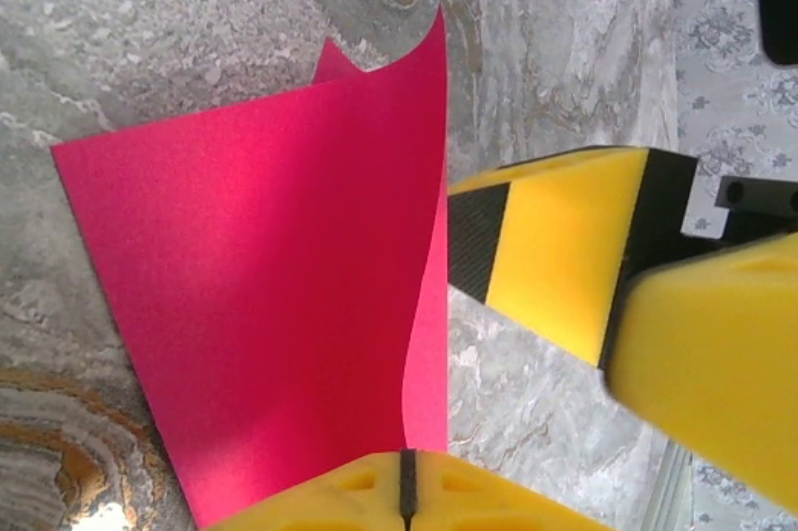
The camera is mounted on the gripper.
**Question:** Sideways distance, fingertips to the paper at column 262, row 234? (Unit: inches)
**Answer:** left: 1.0 inches

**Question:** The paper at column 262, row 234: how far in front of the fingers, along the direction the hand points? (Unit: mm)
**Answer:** 33 millimetres

